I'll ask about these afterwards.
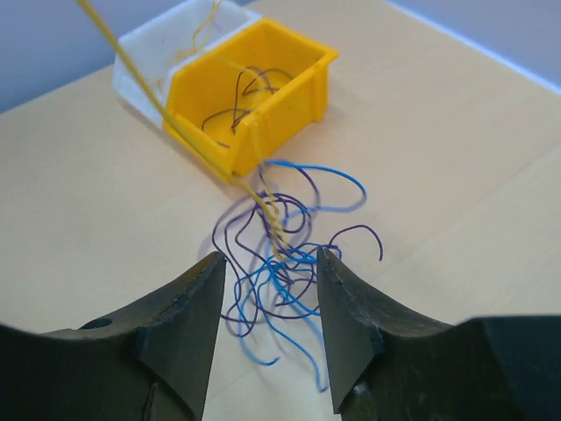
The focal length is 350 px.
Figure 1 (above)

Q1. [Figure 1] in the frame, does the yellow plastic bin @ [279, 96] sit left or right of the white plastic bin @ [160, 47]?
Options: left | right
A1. right

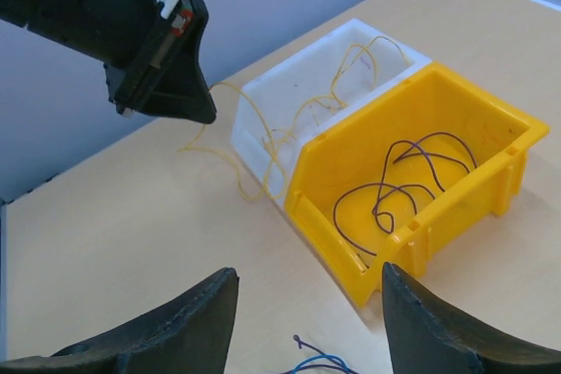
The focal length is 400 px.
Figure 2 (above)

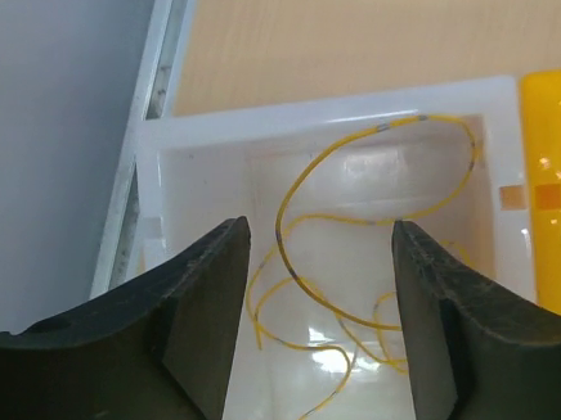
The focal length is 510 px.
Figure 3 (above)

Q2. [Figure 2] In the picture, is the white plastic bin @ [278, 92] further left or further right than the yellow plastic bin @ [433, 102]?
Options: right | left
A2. left

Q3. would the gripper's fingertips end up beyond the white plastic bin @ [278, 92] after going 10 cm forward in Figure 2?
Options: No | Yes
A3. No

